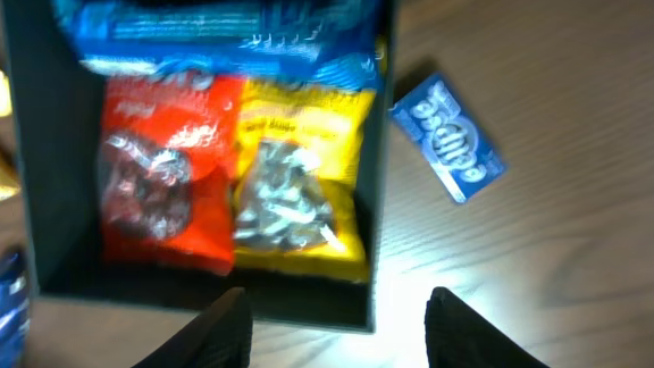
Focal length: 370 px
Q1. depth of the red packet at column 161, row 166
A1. 229 mm

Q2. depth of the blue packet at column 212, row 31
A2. 196 mm

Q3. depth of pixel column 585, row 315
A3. 264 mm

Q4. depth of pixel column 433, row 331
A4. 91 mm

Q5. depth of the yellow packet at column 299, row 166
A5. 228 mm

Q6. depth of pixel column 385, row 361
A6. 289 mm

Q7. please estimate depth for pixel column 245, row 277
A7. 242 mm

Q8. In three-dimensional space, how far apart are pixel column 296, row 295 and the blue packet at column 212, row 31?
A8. 158 mm

